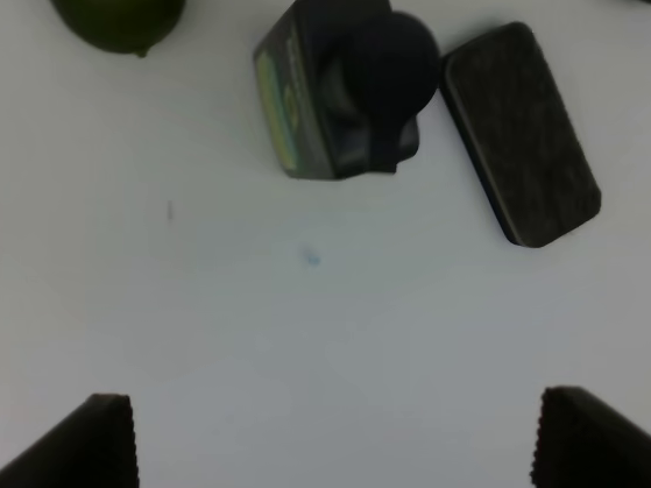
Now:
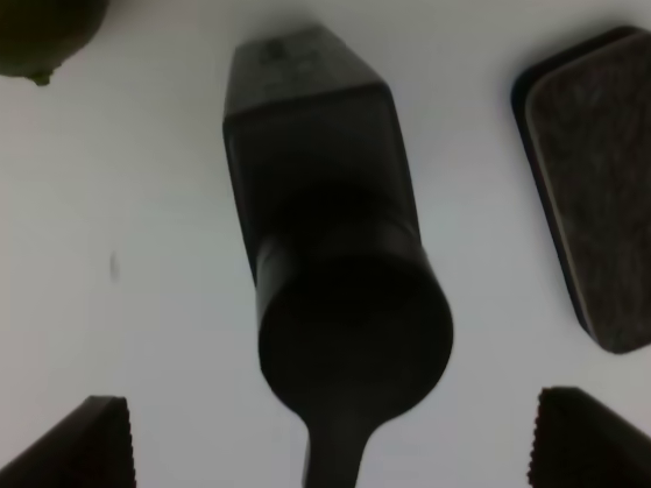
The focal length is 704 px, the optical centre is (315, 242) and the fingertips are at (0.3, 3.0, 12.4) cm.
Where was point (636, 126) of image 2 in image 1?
[516, 80]
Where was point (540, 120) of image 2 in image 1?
[457, 79]
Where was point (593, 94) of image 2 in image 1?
[486, 61]
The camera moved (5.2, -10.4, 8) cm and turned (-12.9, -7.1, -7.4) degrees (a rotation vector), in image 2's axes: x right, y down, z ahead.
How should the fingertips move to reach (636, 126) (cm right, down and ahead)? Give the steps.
In image 1: (516, 80)
Lens distortion: small
With the camera's turn undone = (516, 80) rotated by (12.9, 7.1, 7.4) degrees = (669, -74)
Disparity in y = -74 - 126 = -200 px
Pixels from centre = -74 - 242 = -316 px
Depth = (focal length * move down - pixels from centre * move ahead) / disparity = (704 * (-10.4) - (-316) * 8) / (-200) = (-7321.6 - (-2528)) / (-200) = -4793.6 / (-200) = 24.0 cm
Right of the camera = (x - centre x) * depth / focal length = (636 - 315) * 24.0 / 704 = 10.9 cm
Down from the camera = (y - centre y) * depth / focal length = (126 - 242) * 24.0 / 704 = -4.0 cm
From the fingertips = (right, down, depth) - fingertips = (10.9, -4.0, 24.0) - (0.3, 3.0, 12.4) = (10.6, -7.0, 11.6) cm
Between the fingers? no
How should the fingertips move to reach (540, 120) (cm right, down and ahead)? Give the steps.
In image 1: (457, 79)
Lens distortion: small
With the camera's turn undone = (457, 79) rotated by (12.9, 7.1, 7.4) degrees = (600, -81)
Disparity in y = -81 - 120 = -201 px
Pixels from centre = -81 - 242 = -323 px
Depth = (focal length * move down - pixels from centre * move ahead) / disparity = (704 * (-10.4) - (-323) * 8) / (-201) = (-7321.6 - (-2584)) / (-201) = -4737.6 / (-201) = 23.6 cm
Right of the camera = (x - centre x) * depth / focal length = (540 - 315) * 23.6 / 704 = 7.5 cm
Down from the camera = (y - centre y) * depth / focal length = (120 - 242) * 23.6 / 704 = -4.1 cm
From the fingertips = (right, down, depth) - fingertips = (7.5, -4.1, 23.6) - (0.3, 3.0, 12.4) = (7.2, -7.1, 11.2) cm
Between the fingers? no
